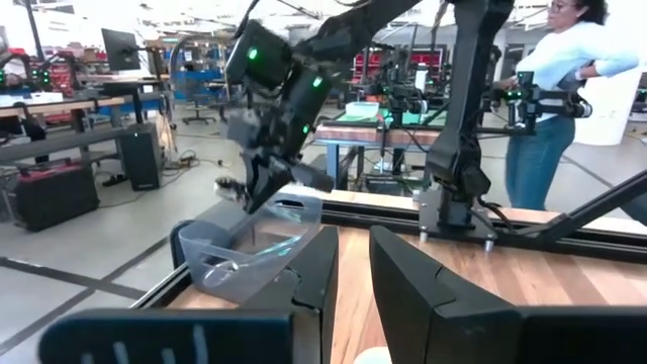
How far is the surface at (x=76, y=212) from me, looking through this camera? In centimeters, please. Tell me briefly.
In this image, the depth of the surface at (x=76, y=212) is roughly 263.4 centimeters.

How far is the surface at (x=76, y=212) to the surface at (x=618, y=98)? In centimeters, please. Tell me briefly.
The real-world distance between the surface at (x=76, y=212) and the surface at (x=618, y=98) is approximately 600.6 centimeters.

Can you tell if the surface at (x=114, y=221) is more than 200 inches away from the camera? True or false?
false

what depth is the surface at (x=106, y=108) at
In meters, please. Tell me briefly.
The surface at (x=106, y=108) sits 3.568 meters from the camera.

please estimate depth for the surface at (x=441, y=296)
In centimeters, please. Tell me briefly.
The surface at (x=441, y=296) lies at roughly 6.1 centimeters from the camera.

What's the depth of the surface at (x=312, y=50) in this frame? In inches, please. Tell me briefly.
In camera coordinates, the surface at (x=312, y=50) has a depth of 15.4 inches.

